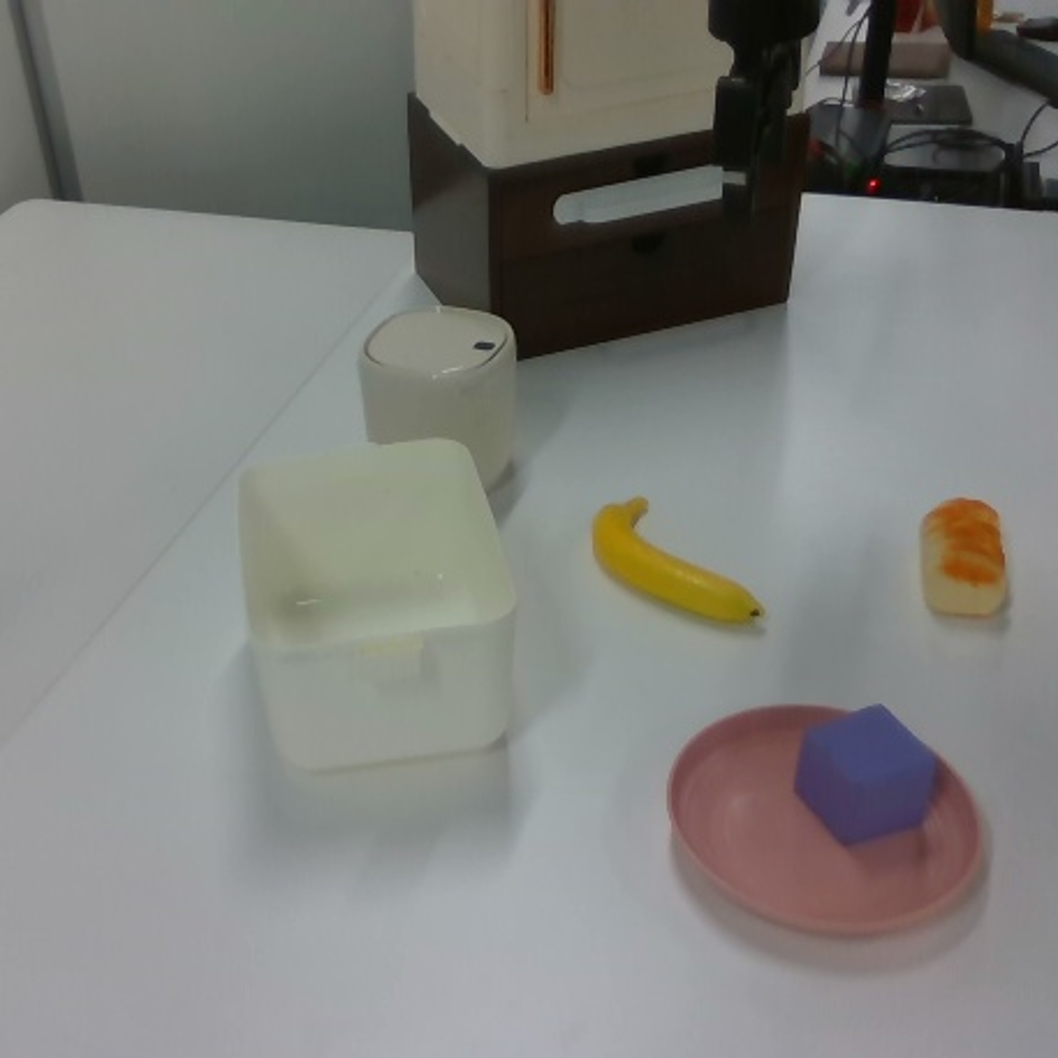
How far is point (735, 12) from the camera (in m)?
0.945
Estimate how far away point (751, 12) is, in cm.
93.9
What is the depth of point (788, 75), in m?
1.005
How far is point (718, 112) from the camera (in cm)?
95.7
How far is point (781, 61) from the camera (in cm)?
99.5
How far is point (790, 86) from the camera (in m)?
1.021
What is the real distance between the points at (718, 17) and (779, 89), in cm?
6.6
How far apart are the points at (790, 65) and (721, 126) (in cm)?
8.5
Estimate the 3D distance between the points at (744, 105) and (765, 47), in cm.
4.3
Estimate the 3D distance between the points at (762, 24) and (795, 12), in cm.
2.2
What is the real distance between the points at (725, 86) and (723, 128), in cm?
2.8
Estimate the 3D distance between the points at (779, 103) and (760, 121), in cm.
8.8
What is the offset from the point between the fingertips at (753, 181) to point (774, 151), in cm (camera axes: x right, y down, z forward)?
2.2, -2.9, 2.4
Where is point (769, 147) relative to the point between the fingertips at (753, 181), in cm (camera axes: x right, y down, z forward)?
1.8, -3.3, 2.3
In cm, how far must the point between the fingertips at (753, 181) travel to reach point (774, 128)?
4.9
